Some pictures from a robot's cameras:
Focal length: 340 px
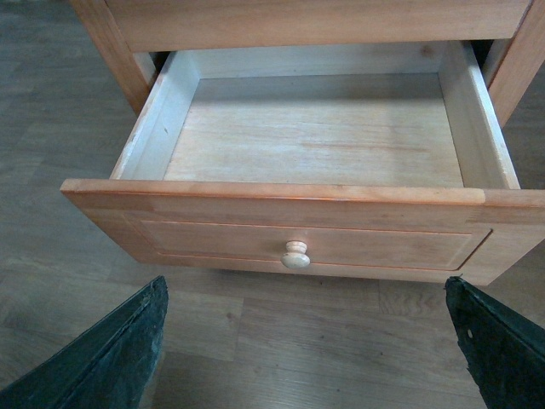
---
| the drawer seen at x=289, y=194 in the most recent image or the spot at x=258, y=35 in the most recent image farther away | The spot at x=258, y=35 in the most recent image. |
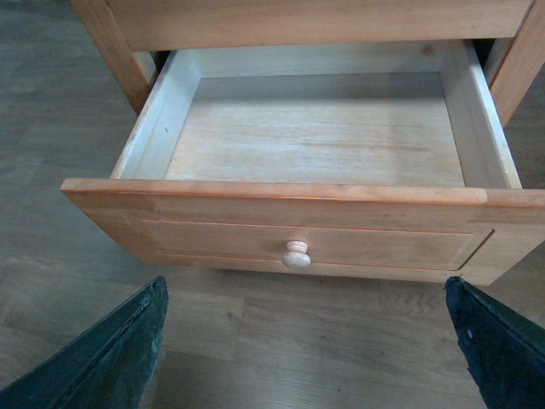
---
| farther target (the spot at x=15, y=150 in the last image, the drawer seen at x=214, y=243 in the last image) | The spot at x=15, y=150 in the last image. |
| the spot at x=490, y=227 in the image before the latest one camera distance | 240 millimeters. |
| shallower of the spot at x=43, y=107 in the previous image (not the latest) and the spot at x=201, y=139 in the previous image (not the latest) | The spot at x=201, y=139 in the previous image (not the latest). |
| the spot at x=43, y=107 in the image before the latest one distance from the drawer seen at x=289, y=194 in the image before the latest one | 1068 millimeters. |
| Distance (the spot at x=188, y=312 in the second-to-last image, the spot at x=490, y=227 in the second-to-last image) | 516 millimeters. |
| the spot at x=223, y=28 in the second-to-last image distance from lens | 324 millimeters. |
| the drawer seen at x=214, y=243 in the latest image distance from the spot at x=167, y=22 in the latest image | 217 millimeters. |
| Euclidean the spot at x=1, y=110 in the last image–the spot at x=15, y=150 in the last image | 212 millimeters. |
